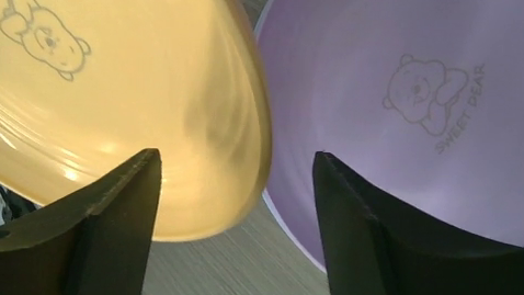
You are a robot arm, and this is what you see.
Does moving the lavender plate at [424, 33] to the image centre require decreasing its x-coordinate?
yes
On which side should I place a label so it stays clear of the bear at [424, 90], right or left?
left
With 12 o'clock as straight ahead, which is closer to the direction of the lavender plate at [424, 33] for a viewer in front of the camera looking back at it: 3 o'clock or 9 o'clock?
9 o'clock
